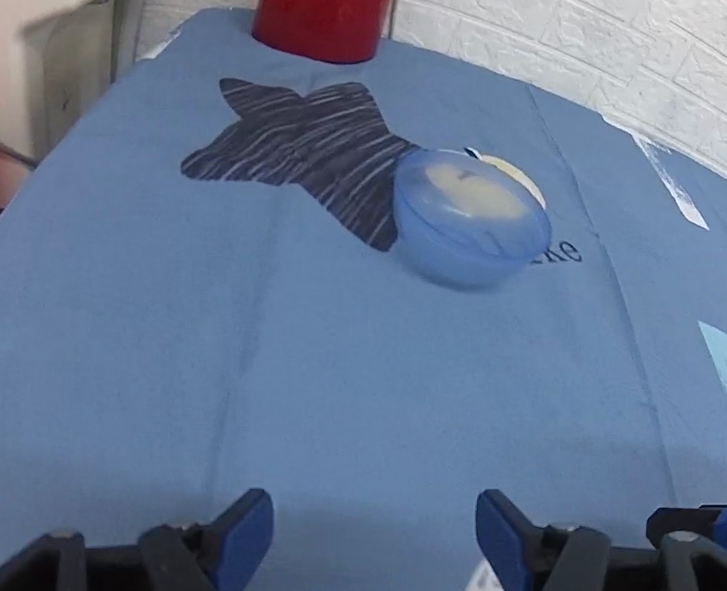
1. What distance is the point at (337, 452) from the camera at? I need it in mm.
236 millimetres
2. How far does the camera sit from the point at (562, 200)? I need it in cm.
44.9 centimetres
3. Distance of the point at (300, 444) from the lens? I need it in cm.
23.4 centimetres
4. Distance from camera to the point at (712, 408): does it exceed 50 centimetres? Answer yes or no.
No
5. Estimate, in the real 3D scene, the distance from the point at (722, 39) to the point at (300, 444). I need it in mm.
722 millimetres
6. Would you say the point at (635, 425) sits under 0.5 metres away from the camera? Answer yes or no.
Yes
